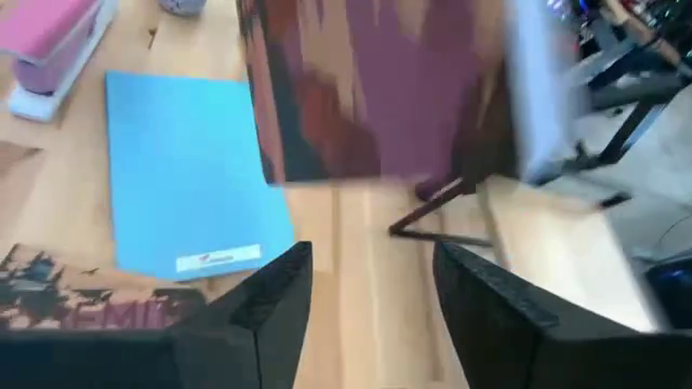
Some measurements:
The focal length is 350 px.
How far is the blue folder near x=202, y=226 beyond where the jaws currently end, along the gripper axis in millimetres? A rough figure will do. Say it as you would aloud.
one hundred ninety-four millimetres

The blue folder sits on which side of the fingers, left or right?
left

